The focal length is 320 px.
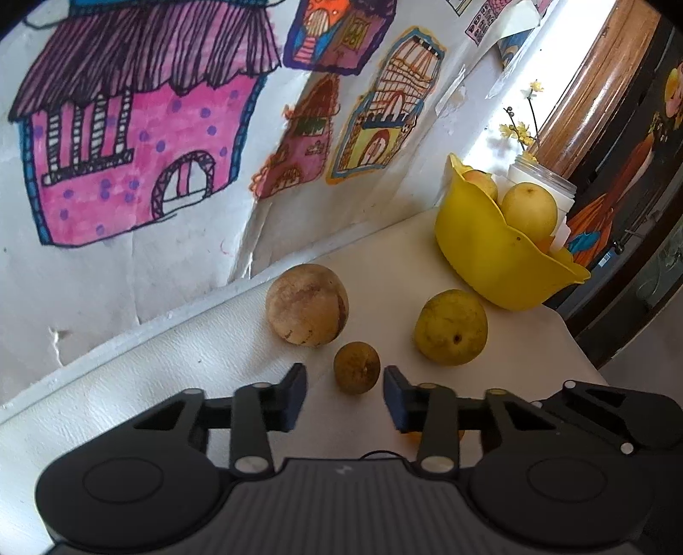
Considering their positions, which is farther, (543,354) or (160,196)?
(543,354)

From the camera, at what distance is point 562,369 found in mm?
326

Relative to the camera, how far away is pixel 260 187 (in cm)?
11.6

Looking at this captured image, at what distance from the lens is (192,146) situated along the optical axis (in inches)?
3.20

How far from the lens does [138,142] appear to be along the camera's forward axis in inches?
2.59

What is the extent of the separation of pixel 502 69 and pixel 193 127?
34.1cm

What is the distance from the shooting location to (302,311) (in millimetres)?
162

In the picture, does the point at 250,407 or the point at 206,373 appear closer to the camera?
the point at 250,407

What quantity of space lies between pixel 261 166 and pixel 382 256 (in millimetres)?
195

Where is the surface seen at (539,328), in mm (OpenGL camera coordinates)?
(260, -43, -363)

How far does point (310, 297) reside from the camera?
0.535ft

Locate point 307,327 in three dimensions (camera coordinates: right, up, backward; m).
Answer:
(-0.019, -0.016, -0.164)

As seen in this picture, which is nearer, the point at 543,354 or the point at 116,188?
the point at 116,188

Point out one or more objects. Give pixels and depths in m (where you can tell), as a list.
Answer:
- white jar (550, 188)
- small brown fruit (356, 373): 0.166 m
- wall (141, 141): 0.066 m
- large tan round fruit (307, 305): 0.162 m
- yellow bowl (495, 264): 0.283 m
- yellow-green pear (450, 326): 0.198 m

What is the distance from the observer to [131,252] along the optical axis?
0.087m

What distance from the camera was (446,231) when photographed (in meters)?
0.325

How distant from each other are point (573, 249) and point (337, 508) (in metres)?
1.053

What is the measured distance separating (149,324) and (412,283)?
0.725ft
